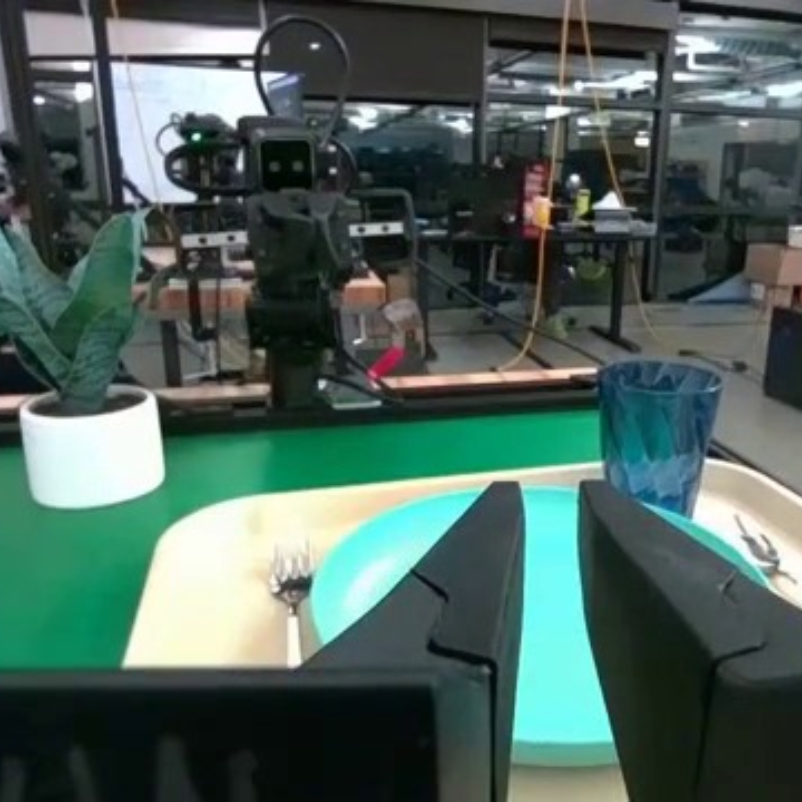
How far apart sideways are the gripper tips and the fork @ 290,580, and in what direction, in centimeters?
14.1 centimeters left
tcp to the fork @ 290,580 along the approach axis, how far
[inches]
11.4 inches
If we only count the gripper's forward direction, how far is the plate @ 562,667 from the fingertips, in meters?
0.205 meters
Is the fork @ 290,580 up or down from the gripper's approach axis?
down
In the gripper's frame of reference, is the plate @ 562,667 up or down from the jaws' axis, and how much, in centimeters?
20.7 centimeters down
